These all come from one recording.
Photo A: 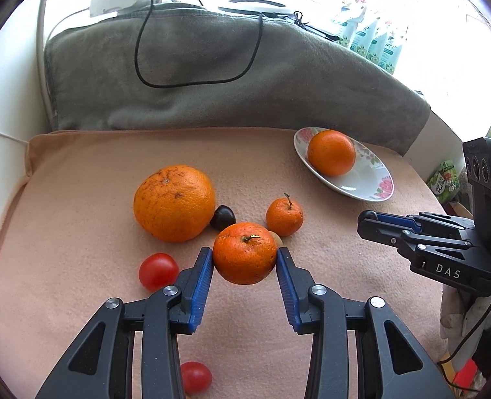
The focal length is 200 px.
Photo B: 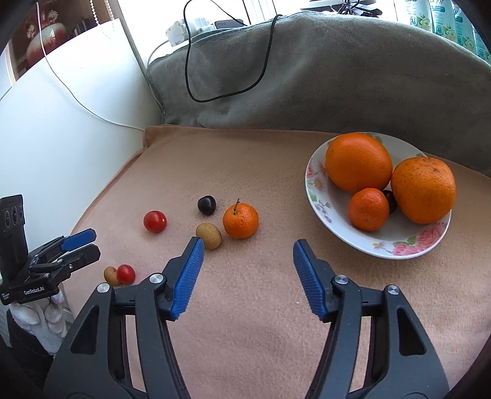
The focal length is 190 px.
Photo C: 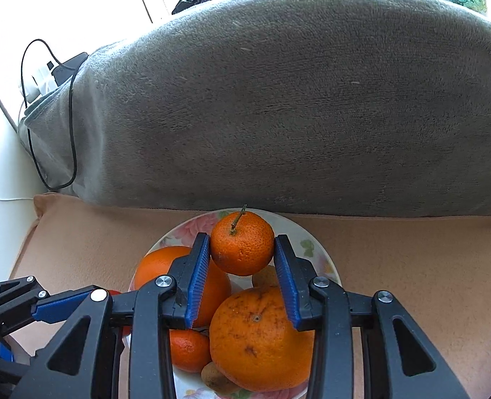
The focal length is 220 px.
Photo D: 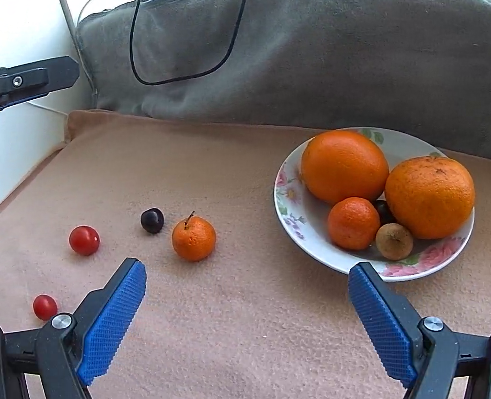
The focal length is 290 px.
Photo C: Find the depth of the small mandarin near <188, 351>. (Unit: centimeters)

12.1 cm

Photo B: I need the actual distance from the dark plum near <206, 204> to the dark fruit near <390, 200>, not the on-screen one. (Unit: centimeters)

20.6 cm

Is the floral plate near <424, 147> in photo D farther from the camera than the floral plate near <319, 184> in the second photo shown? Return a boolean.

true

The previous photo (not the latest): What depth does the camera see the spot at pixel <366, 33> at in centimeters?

6.5 cm

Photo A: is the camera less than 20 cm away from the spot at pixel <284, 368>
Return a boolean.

true

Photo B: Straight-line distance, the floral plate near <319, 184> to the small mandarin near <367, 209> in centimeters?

6.2 cm

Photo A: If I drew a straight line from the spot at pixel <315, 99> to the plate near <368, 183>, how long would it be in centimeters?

15.9 cm

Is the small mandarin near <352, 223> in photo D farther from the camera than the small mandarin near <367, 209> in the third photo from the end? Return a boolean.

true

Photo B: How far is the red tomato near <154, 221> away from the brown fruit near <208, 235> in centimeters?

9.1 cm

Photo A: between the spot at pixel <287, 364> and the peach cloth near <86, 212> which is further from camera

the peach cloth near <86, 212>

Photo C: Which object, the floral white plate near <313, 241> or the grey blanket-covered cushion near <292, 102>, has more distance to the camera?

the floral white plate

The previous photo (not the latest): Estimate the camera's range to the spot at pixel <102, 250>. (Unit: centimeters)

24.7 cm

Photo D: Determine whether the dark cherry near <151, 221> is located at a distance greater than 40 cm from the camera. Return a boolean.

false

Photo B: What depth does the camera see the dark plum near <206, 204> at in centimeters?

22.7 cm

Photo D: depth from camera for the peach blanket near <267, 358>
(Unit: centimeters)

16.9 cm

